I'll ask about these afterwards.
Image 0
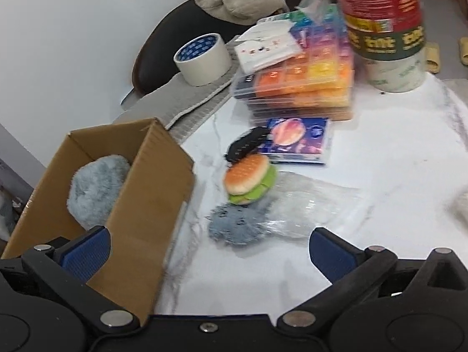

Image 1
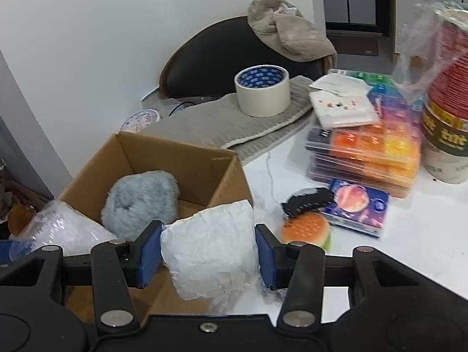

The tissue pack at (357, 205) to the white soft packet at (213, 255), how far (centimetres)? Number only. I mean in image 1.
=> 23.7
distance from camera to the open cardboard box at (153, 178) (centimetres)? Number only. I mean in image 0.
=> 29.0
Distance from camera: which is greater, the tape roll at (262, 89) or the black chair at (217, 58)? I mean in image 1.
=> black chair
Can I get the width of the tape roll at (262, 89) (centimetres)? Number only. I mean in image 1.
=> 8.3
